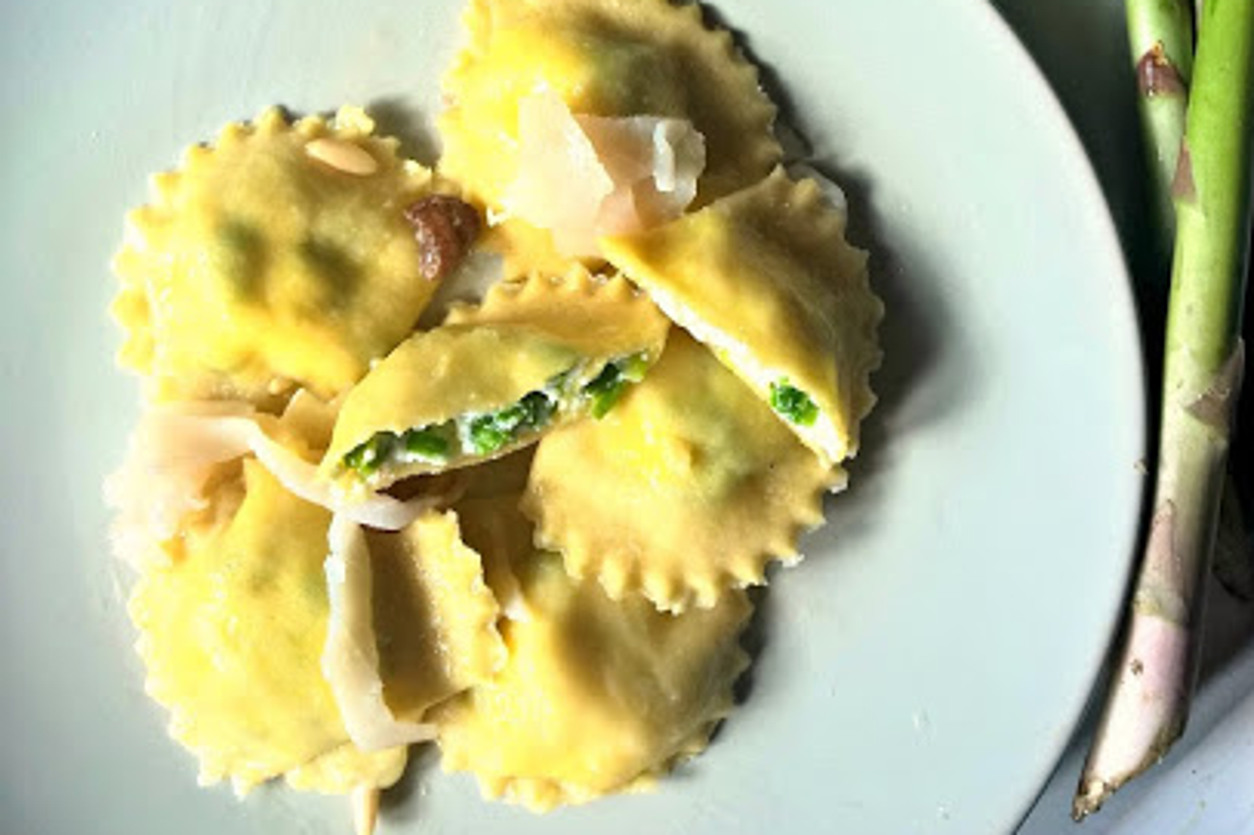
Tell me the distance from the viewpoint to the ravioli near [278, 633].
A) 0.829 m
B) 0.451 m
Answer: B
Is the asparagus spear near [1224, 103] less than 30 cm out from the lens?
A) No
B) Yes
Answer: A
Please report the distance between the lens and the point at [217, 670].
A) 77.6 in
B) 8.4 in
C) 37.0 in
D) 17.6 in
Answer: D
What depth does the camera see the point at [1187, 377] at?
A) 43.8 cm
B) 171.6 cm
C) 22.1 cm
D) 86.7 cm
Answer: A
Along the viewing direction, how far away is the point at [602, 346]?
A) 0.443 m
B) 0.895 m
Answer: A
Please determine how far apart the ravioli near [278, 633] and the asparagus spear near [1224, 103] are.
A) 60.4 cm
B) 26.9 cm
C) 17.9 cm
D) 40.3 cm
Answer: C
